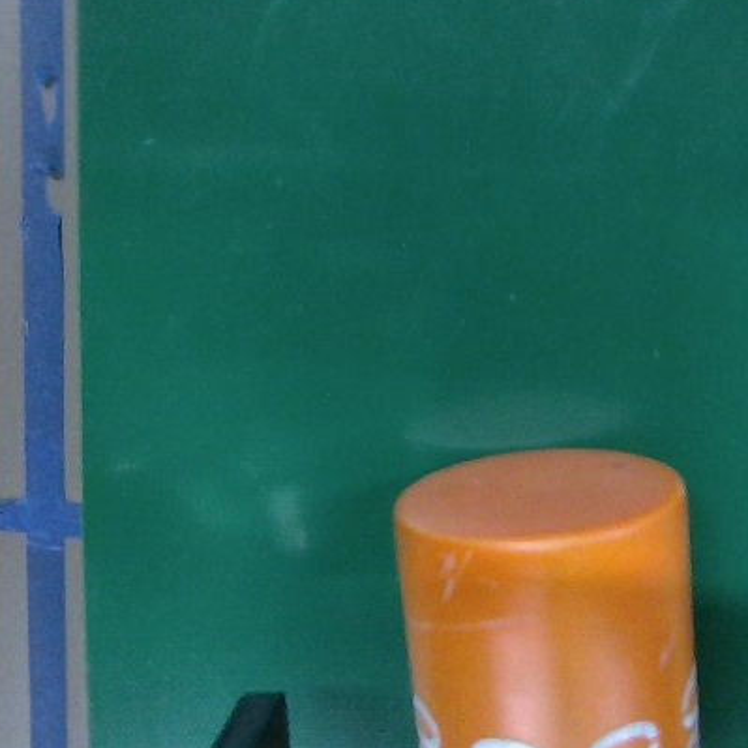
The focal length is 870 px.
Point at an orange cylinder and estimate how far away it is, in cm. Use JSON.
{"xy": [544, 557], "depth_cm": 12.2}
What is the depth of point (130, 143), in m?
0.142
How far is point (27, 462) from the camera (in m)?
0.225
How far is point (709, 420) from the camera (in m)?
0.155
